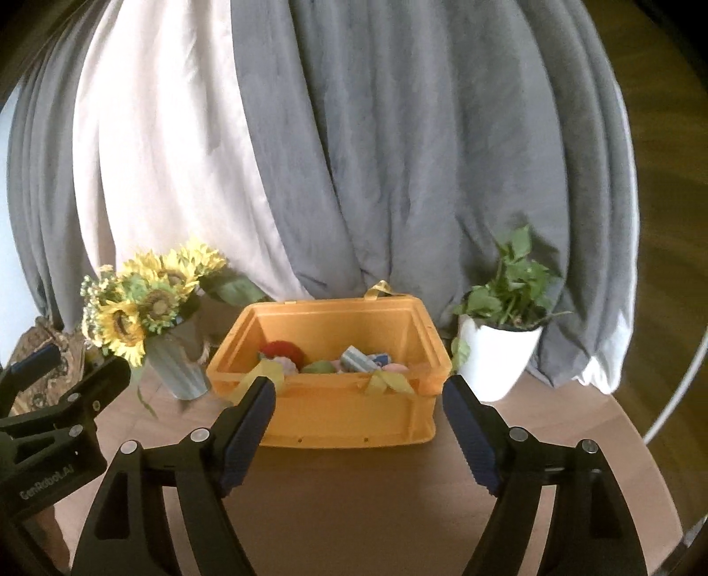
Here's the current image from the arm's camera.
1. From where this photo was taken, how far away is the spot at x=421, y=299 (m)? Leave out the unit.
0.468
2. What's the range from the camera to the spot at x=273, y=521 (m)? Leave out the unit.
0.240
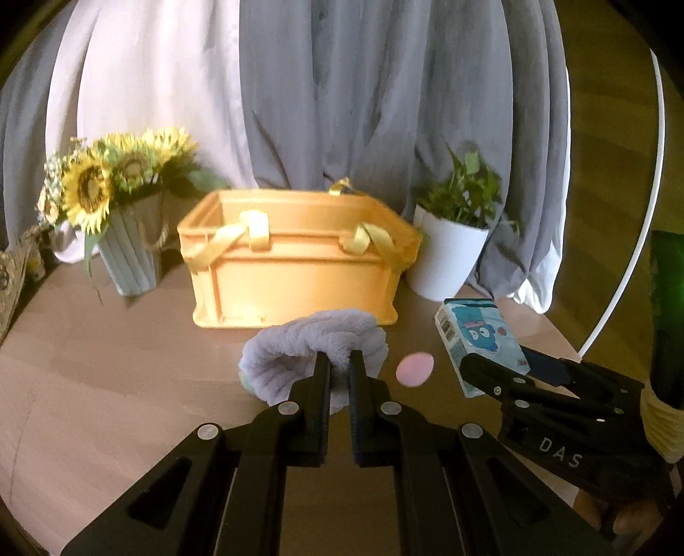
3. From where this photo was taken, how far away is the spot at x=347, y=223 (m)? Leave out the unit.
0.451
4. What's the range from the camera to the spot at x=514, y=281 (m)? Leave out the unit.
0.464
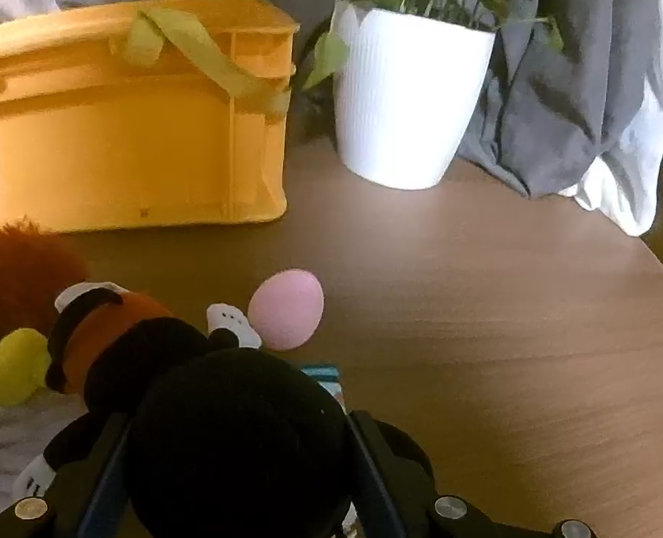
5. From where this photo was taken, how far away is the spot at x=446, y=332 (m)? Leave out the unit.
0.266
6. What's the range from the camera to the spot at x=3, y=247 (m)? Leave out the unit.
0.171
